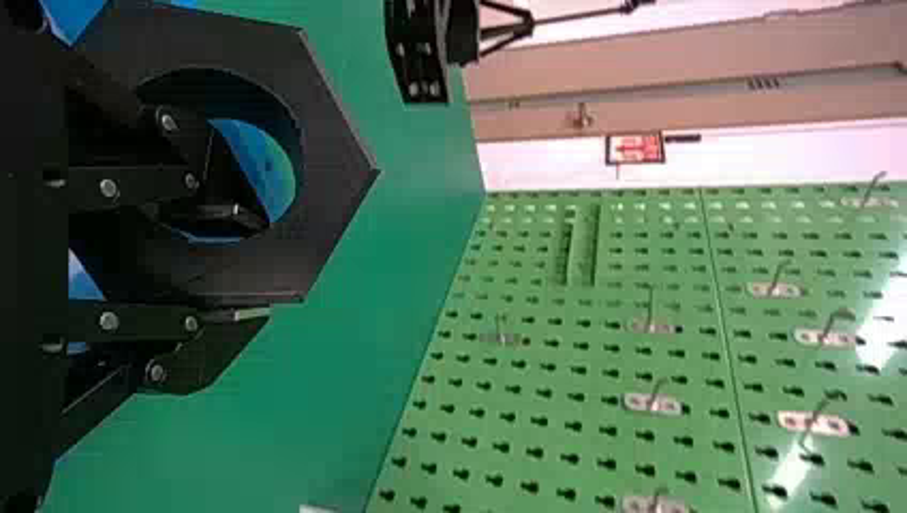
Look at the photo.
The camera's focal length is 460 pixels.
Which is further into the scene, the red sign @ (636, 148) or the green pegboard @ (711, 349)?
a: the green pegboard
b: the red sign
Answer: b: the red sign
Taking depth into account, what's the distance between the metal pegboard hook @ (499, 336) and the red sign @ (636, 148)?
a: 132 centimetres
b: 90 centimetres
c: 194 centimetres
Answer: b: 90 centimetres
